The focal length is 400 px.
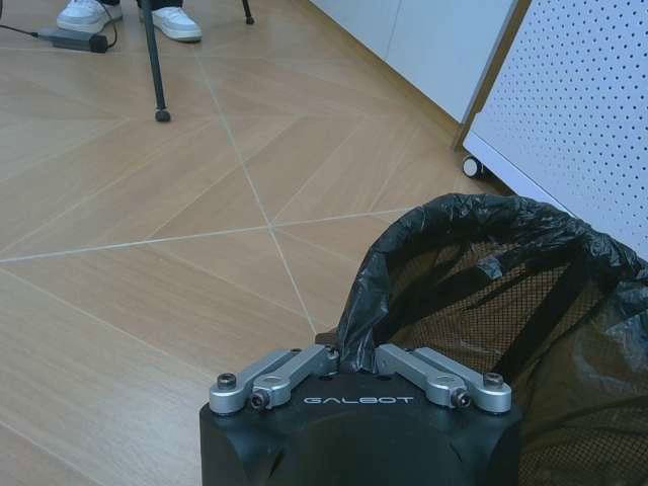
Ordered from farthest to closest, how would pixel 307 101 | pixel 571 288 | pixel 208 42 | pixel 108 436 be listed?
pixel 208 42
pixel 307 101
pixel 108 436
pixel 571 288

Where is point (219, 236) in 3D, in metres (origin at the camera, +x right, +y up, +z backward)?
(-0.174, 0.021, -0.650)

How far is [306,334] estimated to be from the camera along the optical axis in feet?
1.77

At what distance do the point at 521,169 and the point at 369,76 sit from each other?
0.70 m

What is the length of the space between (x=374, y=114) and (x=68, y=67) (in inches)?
31.35

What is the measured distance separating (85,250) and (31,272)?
7.1cm

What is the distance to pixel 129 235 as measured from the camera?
61.7cm

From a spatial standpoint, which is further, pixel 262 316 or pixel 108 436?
pixel 262 316

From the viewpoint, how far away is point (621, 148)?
0.62 metres

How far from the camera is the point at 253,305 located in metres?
0.56

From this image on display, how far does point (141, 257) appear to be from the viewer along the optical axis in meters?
0.59

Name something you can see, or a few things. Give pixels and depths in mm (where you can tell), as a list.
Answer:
- trash bin (506,304)
- appliance (576,101): 677 mm
- floor (151,234): 626 mm

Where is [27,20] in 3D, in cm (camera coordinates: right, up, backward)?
(-87.0, 66.9, -115.8)

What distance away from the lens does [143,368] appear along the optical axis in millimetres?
467

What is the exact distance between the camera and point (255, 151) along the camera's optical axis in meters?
0.86

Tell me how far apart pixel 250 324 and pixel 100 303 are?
0.648 feet

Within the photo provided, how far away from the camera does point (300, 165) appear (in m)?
0.85

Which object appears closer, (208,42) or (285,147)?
(285,147)
